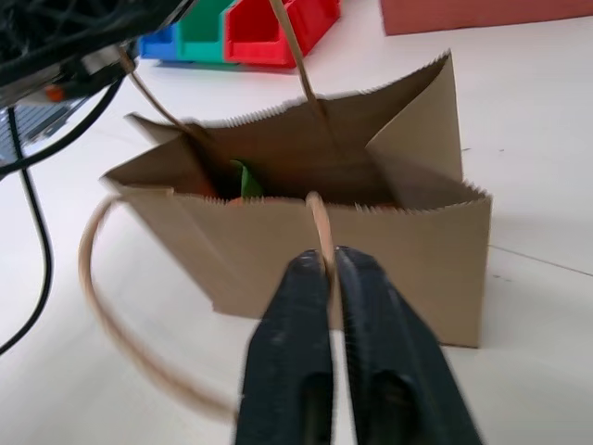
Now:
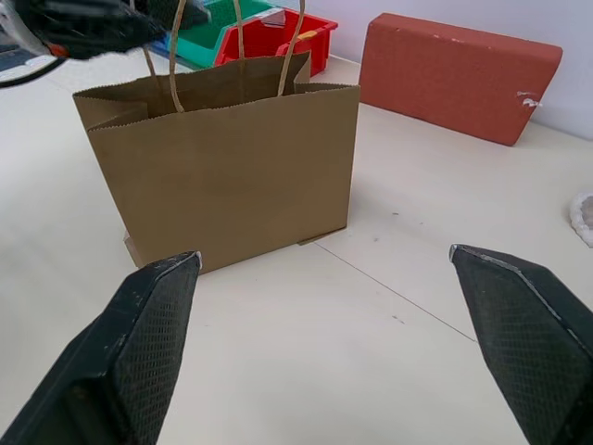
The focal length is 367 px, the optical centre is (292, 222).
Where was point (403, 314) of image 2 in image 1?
[506, 270]
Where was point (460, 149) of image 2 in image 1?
[530, 44]
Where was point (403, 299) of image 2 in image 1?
[502, 251]
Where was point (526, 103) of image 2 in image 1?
out of view
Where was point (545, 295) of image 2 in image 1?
on the gripper
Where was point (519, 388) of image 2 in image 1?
on the gripper
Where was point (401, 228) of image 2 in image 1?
[477, 164]
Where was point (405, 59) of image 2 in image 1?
out of view
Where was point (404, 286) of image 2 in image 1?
[498, 234]
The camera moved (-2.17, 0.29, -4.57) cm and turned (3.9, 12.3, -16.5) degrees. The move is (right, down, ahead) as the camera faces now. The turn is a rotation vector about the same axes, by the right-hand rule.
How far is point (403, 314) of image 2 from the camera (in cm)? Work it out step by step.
In image 1: (506, 270)
Lens distortion: small
With the camera's turn undone = (506, 270) rotated by (-3.9, -12.3, 16.5) degrees = (391, 334)
Shift in y = 334 - 314 = 20 px
Pixels from centre = 334 - 222 = 112 px
Depth = (focal length × move down - pixels from centre × move ahead) / shift = (367 × 0.29 - 112 × (-4.57)) / 20 = (106.43 - (-511.84)) / 20 = 618.27 / 20 = 30.9 cm
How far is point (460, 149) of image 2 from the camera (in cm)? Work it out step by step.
In image 1: (530, 44)
Lens distortion: small
With the camera's turn undone = (530, 44) rotated by (-3.9, -12.3, 16.5) degrees = (458, 145)
Shift in y = 145 - 149 = -4 px, too small to triangulate
Depth by eye ≈ 49.4 cm
